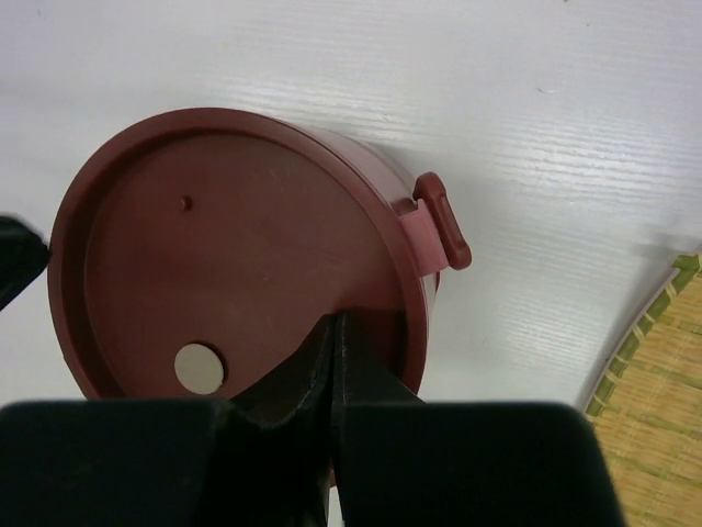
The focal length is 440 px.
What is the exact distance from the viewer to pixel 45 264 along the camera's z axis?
0.13 m

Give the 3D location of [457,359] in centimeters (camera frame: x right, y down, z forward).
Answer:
(7.5, 6.6, 30.9)

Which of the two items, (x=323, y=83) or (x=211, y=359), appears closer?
(x=211, y=359)

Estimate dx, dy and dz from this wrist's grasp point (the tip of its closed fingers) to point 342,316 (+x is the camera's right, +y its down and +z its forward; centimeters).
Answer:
(0.2, -0.4, -1.3)

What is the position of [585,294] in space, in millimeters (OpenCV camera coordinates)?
(151, 18, 280)

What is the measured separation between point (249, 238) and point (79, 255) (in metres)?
0.07

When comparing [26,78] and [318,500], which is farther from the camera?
[26,78]

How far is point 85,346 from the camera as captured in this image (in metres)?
0.17

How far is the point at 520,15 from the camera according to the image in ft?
0.82

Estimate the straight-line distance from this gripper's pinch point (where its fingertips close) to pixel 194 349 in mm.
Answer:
58

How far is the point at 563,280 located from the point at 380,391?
0.784 feet

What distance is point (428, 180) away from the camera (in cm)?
13.9

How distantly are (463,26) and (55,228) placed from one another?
0.791 ft

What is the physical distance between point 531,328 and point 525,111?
0.461 ft

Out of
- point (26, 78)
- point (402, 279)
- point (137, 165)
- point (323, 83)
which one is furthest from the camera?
point (26, 78)

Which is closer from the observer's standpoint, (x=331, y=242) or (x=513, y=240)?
(x=331, y=242)

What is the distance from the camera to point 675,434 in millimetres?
284

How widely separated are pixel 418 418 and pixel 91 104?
1.238ft

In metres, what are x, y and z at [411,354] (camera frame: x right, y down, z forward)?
(0.019, 0.028, 0.139)

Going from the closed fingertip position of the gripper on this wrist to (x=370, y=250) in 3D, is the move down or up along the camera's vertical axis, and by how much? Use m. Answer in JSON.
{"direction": "up", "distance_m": 0.024}

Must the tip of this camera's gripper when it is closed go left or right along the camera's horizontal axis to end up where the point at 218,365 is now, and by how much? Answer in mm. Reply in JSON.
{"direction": "left", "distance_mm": 45}

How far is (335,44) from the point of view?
27.7 cm

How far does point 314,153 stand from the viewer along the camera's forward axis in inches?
5.12

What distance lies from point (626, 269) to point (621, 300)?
20 mm

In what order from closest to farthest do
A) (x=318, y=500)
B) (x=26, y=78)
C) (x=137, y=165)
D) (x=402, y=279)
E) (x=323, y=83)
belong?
(x=318, y=500), (x=402, y=279), (x=137, y=165), (x=323, y=83), (x=26, y=78)

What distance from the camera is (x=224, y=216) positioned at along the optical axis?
15.0 centimetres

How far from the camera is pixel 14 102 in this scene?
33.6 centimetres
